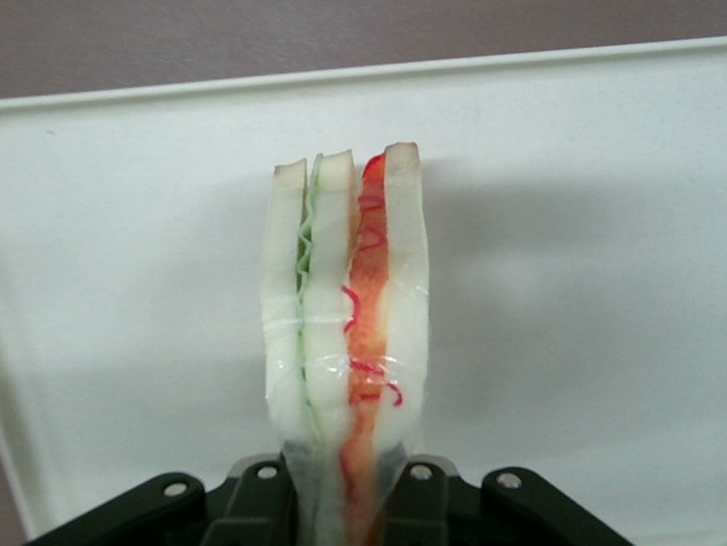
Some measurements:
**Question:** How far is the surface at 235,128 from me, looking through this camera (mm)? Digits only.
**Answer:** 217

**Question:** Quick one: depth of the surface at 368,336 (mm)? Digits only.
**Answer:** 131

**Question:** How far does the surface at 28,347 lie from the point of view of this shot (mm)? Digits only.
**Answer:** 246

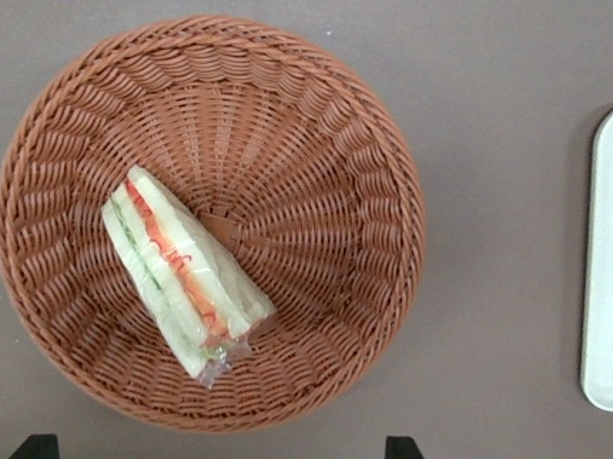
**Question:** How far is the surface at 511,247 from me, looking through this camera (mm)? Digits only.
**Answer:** 455

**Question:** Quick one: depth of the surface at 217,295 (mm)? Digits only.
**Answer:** 322

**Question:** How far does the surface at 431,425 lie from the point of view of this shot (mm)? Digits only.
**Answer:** 487

